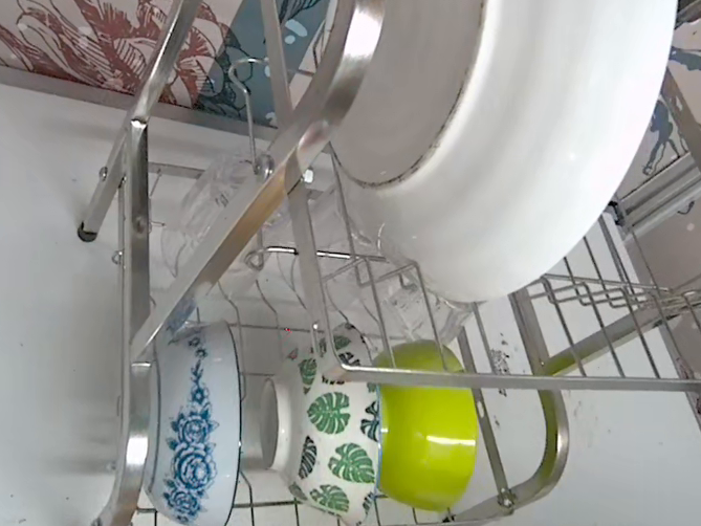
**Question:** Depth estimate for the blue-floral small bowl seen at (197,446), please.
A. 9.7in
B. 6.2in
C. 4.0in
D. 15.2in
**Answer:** D

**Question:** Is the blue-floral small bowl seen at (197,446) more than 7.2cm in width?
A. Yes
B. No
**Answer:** B

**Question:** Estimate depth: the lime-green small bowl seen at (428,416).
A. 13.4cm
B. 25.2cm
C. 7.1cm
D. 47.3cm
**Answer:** D

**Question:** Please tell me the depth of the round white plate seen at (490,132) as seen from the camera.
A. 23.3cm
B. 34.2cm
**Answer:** A

